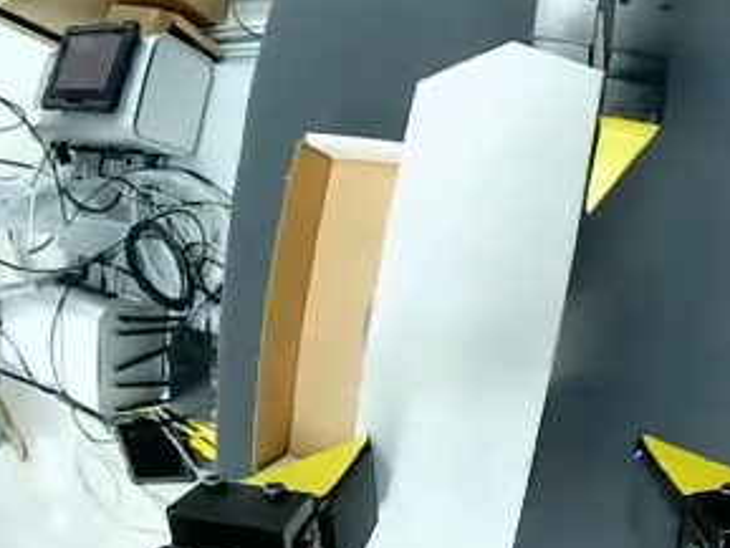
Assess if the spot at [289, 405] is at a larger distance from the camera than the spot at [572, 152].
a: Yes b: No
a
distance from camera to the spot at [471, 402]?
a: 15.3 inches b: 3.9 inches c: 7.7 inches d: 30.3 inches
b
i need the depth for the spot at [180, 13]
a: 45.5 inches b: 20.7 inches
a
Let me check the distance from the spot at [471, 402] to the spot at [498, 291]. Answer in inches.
0.9 inches.
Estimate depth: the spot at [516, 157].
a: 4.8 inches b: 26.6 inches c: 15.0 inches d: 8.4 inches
a
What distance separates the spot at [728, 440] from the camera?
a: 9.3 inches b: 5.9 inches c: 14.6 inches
a
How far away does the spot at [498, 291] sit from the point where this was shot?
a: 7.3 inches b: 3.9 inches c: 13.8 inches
b
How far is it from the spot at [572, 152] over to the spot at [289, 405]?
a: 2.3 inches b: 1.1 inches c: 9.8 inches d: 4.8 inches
c
